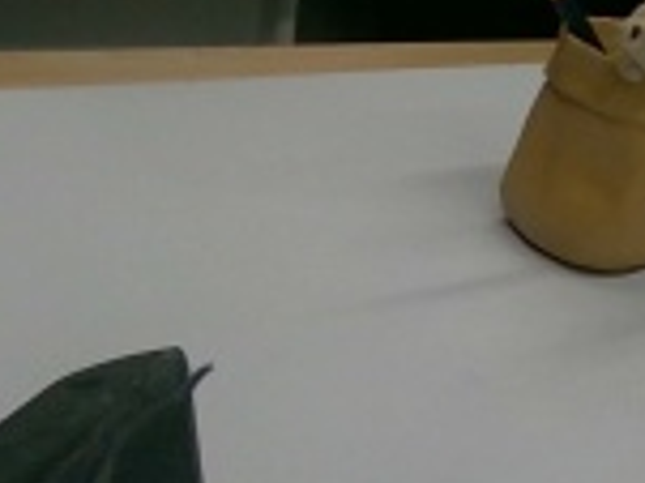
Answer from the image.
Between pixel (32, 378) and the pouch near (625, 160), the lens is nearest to pixel (32, 378).
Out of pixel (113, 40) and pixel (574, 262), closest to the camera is pixel (574, 262).
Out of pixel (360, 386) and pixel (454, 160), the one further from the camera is pixel (454, 160).
